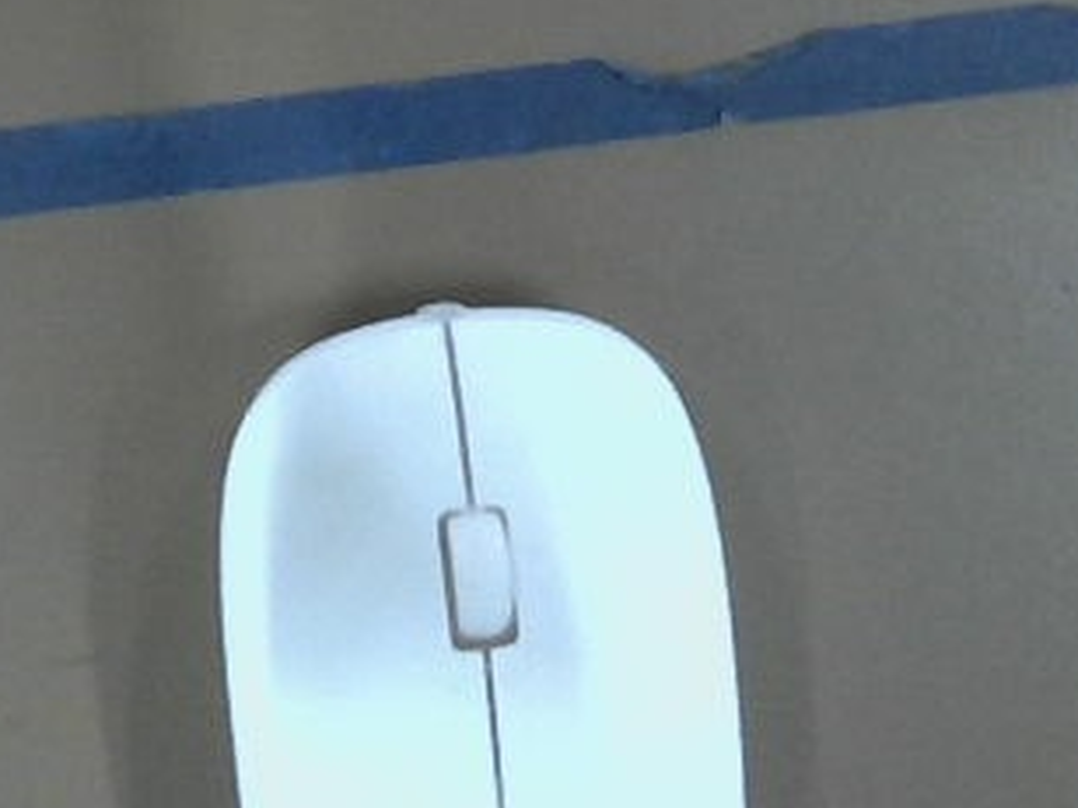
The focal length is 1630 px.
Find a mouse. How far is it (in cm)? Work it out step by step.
Location: (467, 550)
Endpoints: (236, 751), (737, 698)
Apparent span = sqrt((737 - 236)**2 + (751 - 698)**2) = 504 px
Physical span ~ 5.7 cm
Distance = focal length * physical span / apparent span = 1630 * 5.7 / 504 = 18.4 cm
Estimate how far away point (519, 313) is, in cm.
18.1
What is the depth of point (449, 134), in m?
0.186
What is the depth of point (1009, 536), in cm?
20.6
